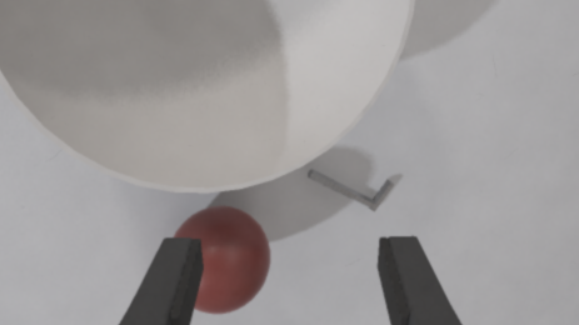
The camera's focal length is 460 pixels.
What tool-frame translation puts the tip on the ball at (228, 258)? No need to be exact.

37 millimeters left, 98 millimeters down, 107 millimeters forward

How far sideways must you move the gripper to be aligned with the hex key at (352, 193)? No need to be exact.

47 millimeters right

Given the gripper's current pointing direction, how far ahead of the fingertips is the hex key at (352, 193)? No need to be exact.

189 millimeters

